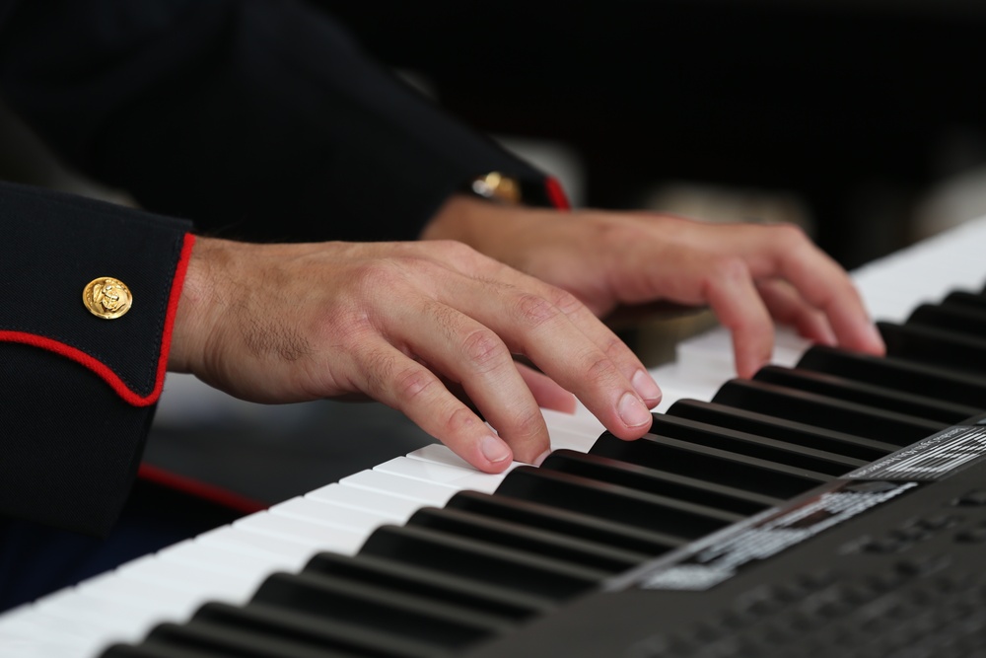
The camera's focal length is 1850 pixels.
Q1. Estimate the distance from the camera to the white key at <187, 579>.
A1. 56.7 cm

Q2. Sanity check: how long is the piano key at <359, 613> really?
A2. 9.1 cm

